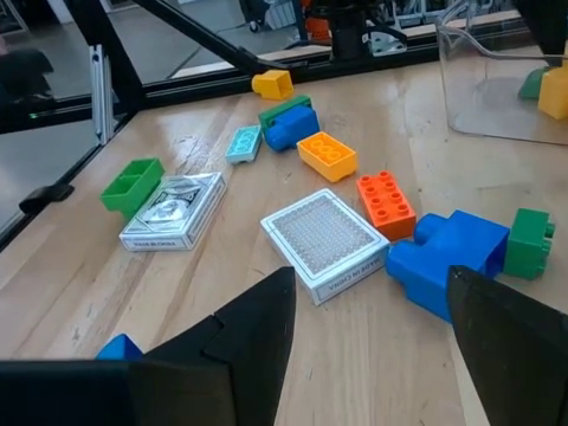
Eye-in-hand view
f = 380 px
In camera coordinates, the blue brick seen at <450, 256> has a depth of 233 mm.
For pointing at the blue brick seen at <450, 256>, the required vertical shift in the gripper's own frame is down.
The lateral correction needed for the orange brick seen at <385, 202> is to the right.
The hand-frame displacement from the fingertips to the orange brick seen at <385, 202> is 30 mm right, 41 mm down and 189 mm forward.
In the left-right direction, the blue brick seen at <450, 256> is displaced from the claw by 61 mm right.
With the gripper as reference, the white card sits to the left.
